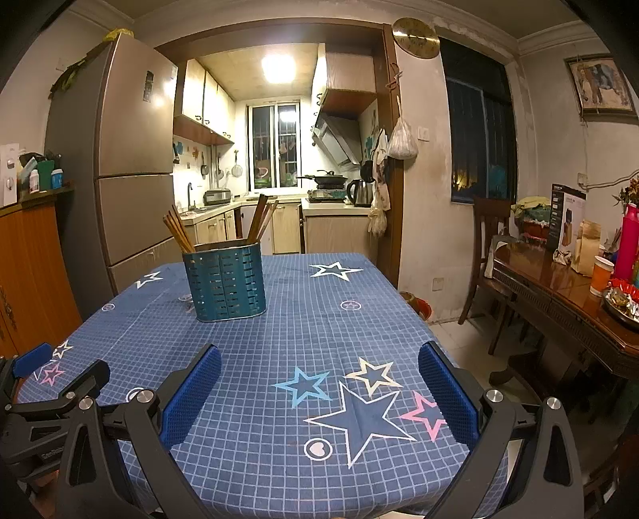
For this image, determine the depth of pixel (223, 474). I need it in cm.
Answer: 16.3cm
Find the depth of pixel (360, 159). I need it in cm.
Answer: 208.2cm
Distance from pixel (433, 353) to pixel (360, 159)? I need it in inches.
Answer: 90.1in
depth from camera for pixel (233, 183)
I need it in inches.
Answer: 126.7in
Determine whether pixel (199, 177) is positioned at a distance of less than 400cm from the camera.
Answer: yes
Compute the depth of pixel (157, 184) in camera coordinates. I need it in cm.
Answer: 97.4cm
